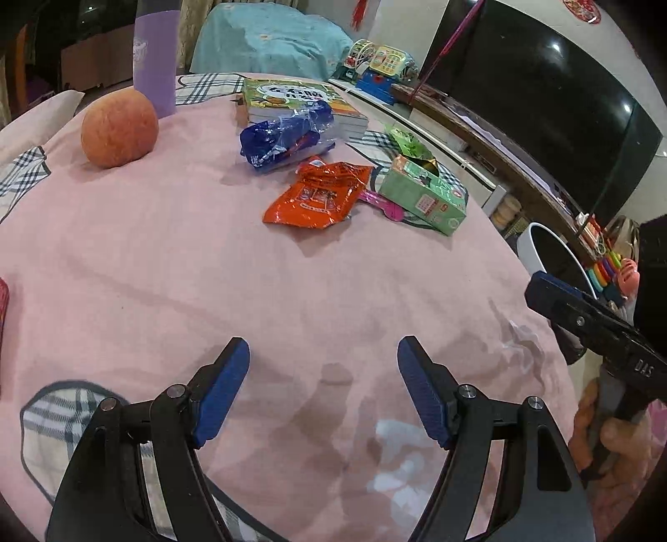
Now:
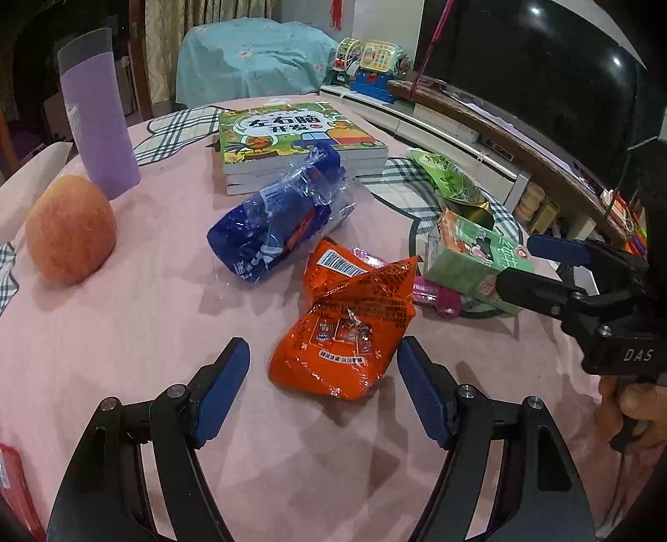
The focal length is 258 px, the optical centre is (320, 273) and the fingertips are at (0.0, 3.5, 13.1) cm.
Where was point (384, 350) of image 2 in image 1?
[342, 206]
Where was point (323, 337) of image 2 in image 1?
[304, 197]
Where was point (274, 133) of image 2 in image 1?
[287, 97]
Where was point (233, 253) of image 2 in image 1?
[253, 148]
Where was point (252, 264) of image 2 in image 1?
[264, 158]
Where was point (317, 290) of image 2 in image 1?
[305, 171]
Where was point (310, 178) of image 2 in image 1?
[311, 116]
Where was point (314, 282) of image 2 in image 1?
[303, 169]
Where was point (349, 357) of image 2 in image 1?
[320, 208]
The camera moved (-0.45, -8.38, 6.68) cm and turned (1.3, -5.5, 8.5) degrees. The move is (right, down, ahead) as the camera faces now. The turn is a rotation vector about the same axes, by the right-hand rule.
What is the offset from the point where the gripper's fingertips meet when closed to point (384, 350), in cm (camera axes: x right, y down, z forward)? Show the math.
Match in image 1: (342, 206)
Lens distortion: small
Corrected for the turn = (342, 206) rotated by (-1.3, 5.5, -8.5) degrees = (357, 207)
Parallax in y = 207 − 350 = -143 px
Pixels from centre = 207 − 273 = -66 px
Depth = (focal length × move down − pixels from centre × move ahead) / parallax = (258 × (-8.38) − (-66) × 6.68) / (-143) = (-2162.04 − (-440.88)) / (-143) = -1721.16 / (-143) = 12.0 cm
Right of the camera ≈ 3.1 cm
Down from the camera ≈ 3.7 cm
Offset = (right, down, depth) − fingertips = (3.1, 3.7, 12.0) − (0.0, 3.5, 13.1) = (3.1, 0.2, -1.1) cm
Is that point where the fingertips would close? maybe
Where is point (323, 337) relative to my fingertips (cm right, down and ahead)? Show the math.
Match in image 1: (304, 197)
Lens distortion: small
Corrected for the turn = (304, 197) rotated by (-1.3, 5.5, -8.5) degrees = (318, 205)
Parallax in y = 205 − 337 = -132 px
Pixels from centre = 205 − 273 = -68 px
Depth = (focal length × move down − pixels from centre × move ahead) / parallax = (258 × (-8.38) − (-68) × 6.68) / (-132) = (-2162.04 − (-454.24)) / (-132) = -1707.8 / (-132) = 12.9 cm
Right of the camera = (x − centre x) × depth / focal length = (323 − 320) × 12.9 / 258 = 0.2 cm
Down from the camera = (y − centre y) × depth / focal length = (337 − 273) × 12.9 / 258 = 3.2 cm
Offset = (right, down, depth) − fingertips = (0.2, 3.2, 12.9) − (0.0, 3.5, 13.1) = (0.2, -0.3, -0.2) cm
Is that point where the fingertips would close? yes
